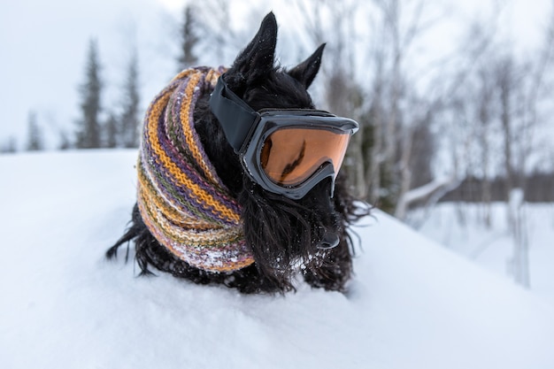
Query: What's the depth to the knitted scarf at (187, 182)?
Result: roughly 566 mm
